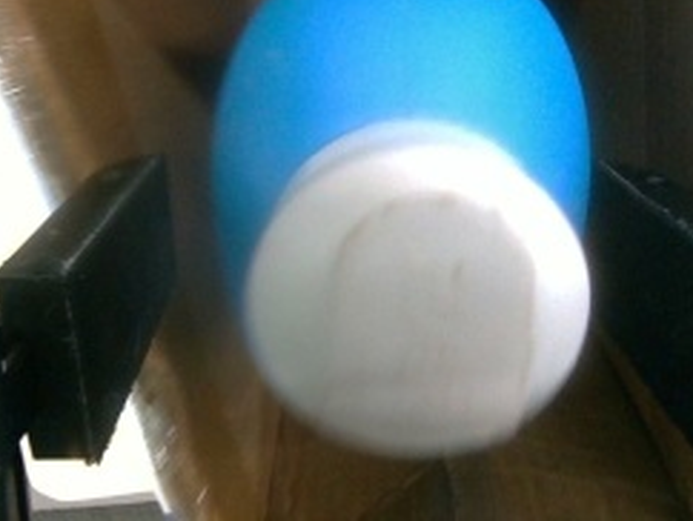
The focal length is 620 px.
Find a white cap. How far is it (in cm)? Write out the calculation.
Position in the image: (419, 284)
Opposite edges: (294, 177), (531, 414)
Size in pixels = √((531 − 294)² + (414 − 177)²) = 335 px
Actual size ≈ 3.3 cm
Distance from the camera = focal length × actual size ÷ size in pixels = 620 × 3.3 ÷ 335 = 6.1 cm
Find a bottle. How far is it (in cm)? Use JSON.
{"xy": [402, 144], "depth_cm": 6.1}
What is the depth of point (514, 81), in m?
0.075
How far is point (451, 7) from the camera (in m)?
0.077
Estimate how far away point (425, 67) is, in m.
0.073
